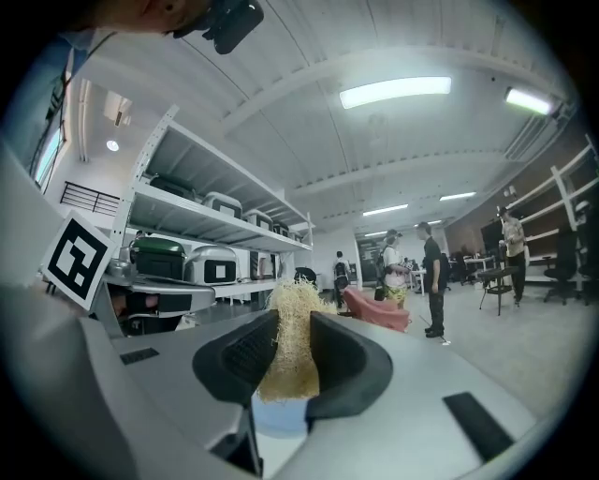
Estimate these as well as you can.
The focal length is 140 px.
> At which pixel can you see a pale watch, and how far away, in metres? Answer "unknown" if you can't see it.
unknown
> Locate the sponge with one point. Answer "unknown" if you can't see it.
291,351
